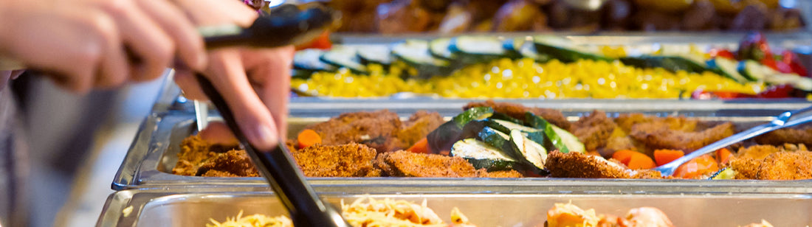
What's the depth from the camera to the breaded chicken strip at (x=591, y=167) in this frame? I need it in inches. 25.6
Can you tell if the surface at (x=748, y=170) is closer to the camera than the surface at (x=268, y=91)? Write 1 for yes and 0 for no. 0
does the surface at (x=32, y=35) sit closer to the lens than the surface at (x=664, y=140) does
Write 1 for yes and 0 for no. 1
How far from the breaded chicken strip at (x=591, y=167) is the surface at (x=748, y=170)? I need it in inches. 4.6
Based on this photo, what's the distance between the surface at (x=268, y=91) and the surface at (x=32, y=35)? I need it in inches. 4.8
